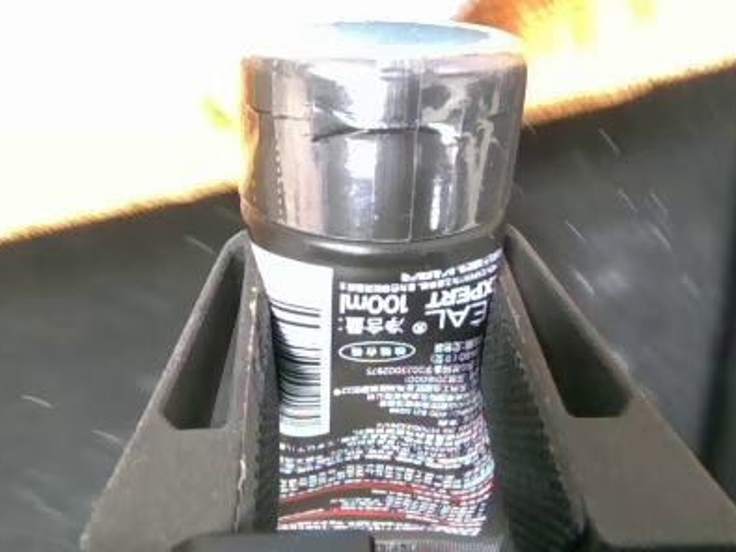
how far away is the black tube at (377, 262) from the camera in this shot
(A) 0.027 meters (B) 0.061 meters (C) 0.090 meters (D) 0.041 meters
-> (C)
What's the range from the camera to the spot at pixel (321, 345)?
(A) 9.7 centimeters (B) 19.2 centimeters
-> (A)
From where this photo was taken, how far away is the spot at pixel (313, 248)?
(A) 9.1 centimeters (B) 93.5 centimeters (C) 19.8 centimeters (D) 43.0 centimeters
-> (A)
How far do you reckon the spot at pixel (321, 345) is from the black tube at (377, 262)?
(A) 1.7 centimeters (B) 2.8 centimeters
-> (A)
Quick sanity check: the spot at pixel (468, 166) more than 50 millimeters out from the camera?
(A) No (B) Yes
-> (B)
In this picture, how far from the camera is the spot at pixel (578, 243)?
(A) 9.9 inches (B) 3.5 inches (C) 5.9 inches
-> (A)
